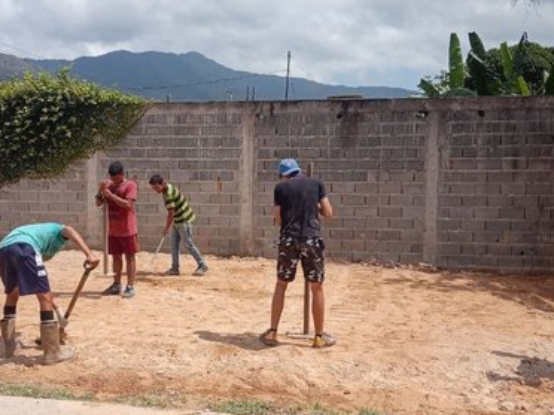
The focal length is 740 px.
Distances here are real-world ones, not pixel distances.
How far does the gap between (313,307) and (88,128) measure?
7496 mm

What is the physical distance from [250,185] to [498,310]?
487 centimetres

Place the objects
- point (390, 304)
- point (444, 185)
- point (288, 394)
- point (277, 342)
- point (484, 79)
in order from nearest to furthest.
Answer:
point (288, 394) → point (277, 342) → point (390, 304) → point (444, 185) → point (484, 79)

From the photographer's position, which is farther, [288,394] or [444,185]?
[444,185]

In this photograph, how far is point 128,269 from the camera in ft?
29.2

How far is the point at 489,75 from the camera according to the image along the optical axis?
14.7m

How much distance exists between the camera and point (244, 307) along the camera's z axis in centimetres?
847

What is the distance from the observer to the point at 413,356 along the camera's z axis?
6.45 meters

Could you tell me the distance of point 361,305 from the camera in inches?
343

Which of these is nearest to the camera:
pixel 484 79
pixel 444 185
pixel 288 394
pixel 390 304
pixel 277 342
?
pixel 288 394

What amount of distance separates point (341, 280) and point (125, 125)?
4795 millimetres

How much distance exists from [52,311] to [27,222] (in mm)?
7565

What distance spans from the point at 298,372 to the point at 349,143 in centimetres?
641

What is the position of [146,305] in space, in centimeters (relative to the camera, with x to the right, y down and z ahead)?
(-148, 112, 837)

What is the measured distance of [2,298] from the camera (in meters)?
8.69

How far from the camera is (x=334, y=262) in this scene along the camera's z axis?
1184 centimetres

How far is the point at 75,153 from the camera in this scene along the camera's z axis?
12812mm

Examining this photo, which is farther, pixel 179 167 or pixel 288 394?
pixel 179 167

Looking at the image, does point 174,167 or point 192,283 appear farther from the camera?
point 174,167

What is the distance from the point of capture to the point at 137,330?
280 inches

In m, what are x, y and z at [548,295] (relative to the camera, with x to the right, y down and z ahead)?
(3.47, 1.13, 9.73)

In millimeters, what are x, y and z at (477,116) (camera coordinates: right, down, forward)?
(2999, -1363, 11374)

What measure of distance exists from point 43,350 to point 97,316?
1679 mm
